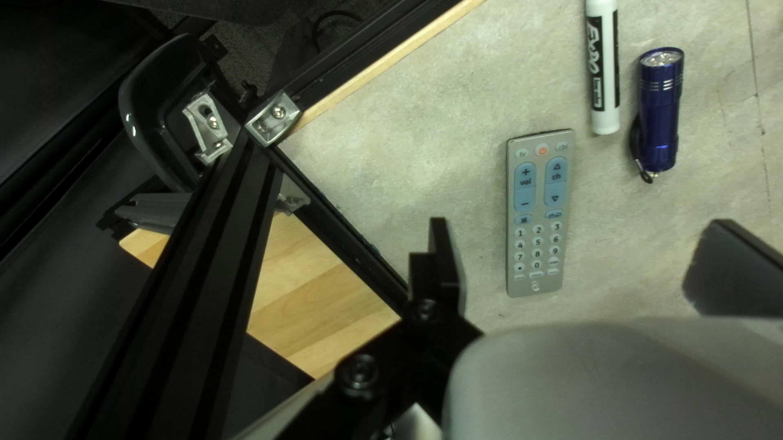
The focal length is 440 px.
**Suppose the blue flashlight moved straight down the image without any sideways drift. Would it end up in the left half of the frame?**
No.

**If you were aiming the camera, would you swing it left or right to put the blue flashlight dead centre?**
Right.

